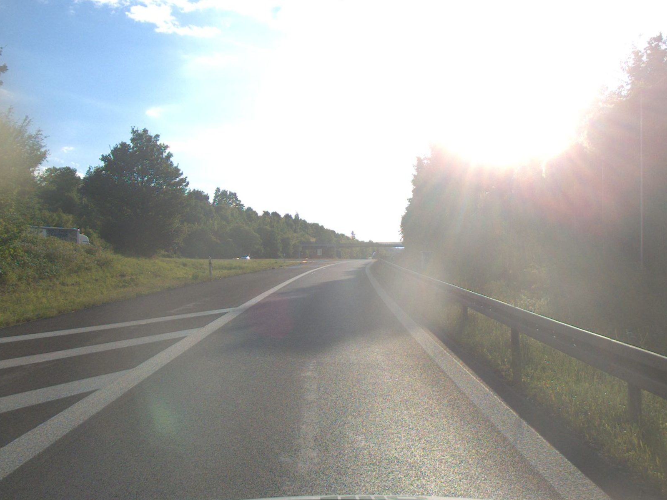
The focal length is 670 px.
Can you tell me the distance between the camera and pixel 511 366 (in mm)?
8663

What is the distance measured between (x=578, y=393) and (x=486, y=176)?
51.5 m

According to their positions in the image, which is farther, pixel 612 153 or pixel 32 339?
pixel 612 153

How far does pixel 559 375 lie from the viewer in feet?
25.7

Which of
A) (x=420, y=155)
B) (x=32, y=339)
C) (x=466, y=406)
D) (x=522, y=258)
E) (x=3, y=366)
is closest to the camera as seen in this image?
(x=466, y=406)

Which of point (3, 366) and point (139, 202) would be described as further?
point (139, 202)

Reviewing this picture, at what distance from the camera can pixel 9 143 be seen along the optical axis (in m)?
24.3

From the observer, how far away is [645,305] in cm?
1237

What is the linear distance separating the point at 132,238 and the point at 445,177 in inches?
1090

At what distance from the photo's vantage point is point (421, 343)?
35.2 feet

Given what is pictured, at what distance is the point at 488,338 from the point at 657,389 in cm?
514

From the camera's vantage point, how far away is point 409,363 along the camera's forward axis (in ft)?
29.4

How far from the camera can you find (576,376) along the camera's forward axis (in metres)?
7.74

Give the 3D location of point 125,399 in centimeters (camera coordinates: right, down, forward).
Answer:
(-201, 138, 652)

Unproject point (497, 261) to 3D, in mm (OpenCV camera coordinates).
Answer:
(5751, 362, 23577)

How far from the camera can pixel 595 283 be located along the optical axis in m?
14.6

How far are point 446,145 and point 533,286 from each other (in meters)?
40.6

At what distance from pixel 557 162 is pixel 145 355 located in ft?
71.8

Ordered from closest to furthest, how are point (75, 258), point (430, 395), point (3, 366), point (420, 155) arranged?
1. point (430, 395)
2. point (3, 366)
3. point (75, 258)
4. point (420, 155)

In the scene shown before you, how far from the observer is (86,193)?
41.4 m

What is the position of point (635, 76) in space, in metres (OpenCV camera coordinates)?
(8.13, -4.44, 18.03)

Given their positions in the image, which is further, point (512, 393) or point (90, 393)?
point (512, 393)

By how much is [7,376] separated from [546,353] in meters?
6.86
